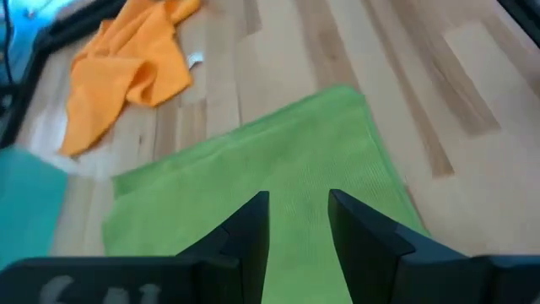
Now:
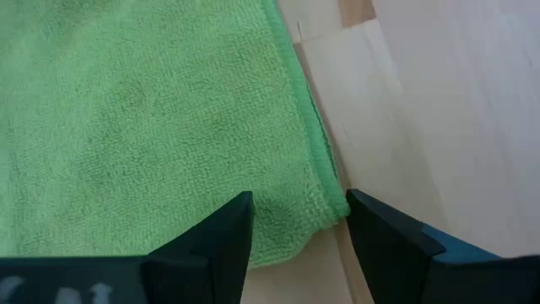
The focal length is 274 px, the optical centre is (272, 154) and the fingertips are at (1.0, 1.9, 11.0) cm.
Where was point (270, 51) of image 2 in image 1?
[391, 191]
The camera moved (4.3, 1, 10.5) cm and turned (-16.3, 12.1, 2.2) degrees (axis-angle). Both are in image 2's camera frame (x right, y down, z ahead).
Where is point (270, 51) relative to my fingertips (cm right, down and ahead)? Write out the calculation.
Match in image 1: (391, 191)
Lens distortion: small
Without the rotation = (391, 191) rotated by (16.3, -12.1, -2.2) degrees = (327, 109)
Disparity in y = 109 − 51 = 58 px
Pixels from centre = 109 − 154 = -45 px
Depth = (focal length × move down − pixels from centre × move ahead) ÷ disparity = (274 × 1 − (-45) × 10.5) ÷ 58 = (274 − (-472.5)) ÷ 58 = 746.5 ÷ 58 = 12.9 cm
Right of the camera = (x − centre x) × depth ÷ focal length = (270 − 272) × 12.9 ÷ 274 = -0.1 cm
Down from the camera = (y − centre y) × depth ÷ focal length = (51 − 154) × 12.9 ÷ 274 = -4.8 cm
Offset = (right, down, depth) − fingertips = (-0.1, -4.8, 12.9) − (1.0, 1.9, 11.0) = (-1.1, -6.7, 1.9) cm
Between the fingers? no
